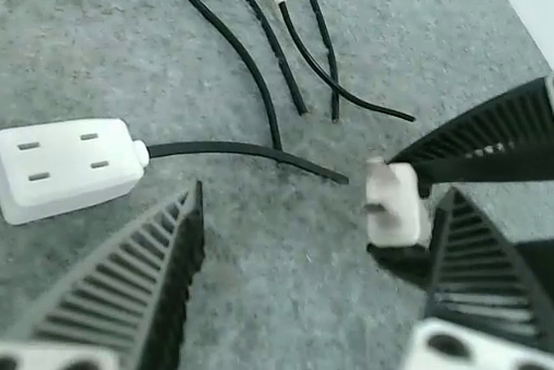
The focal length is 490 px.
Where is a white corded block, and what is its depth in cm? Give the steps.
Pixel: (51, 169)
Opposite edges: (59, 122), (80, 208)
Size in pixels = sqrt((80 - 59)**2 + (208 - 122)**2) = 89 px
Real size ~ 3.3 cm
Depth = focal length * real size / size in pixels = 490 * 3.3 / 89 = 18.2 cm
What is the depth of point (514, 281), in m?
0.083
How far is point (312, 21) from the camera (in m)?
0.359
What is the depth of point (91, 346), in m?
0.076
